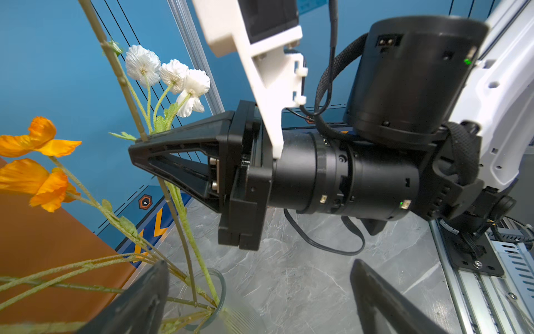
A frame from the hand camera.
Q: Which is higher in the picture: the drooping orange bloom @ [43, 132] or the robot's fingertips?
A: In the picture, the drooping orange bloom @ [43, 132] appears higher than the robot's fingertips.
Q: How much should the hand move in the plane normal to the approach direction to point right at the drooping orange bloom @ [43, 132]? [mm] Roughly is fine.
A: Aligning the claw with the drooping orange bloom @ [43, 132] in the gripper frame takes 202 millimetres to the left and 33 millimetres up.
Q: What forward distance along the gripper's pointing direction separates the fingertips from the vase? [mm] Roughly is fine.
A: Looks like 83 millimetres.
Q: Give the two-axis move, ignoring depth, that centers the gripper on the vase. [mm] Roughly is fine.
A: Shift it 34 millimetres to the left and 211 millimetres down.
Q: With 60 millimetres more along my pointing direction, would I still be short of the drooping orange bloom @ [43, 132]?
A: yes
